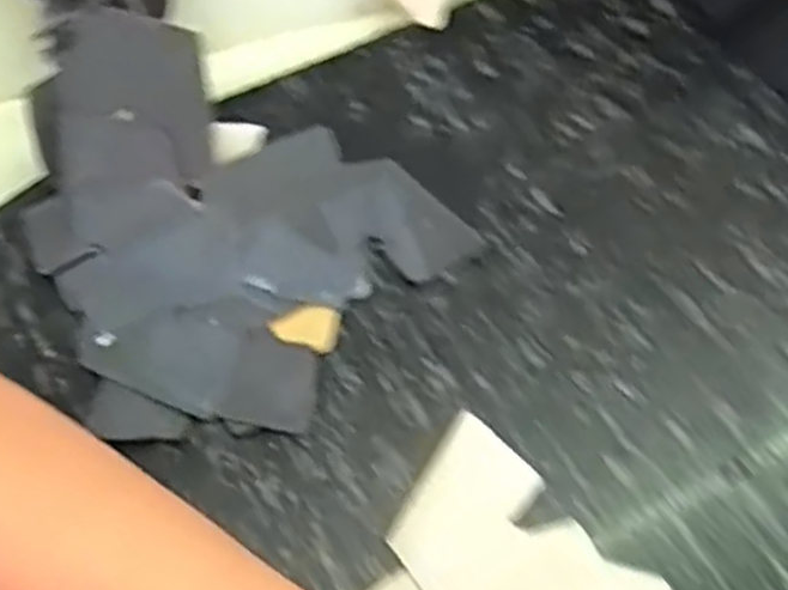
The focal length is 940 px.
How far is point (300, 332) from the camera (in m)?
0.358
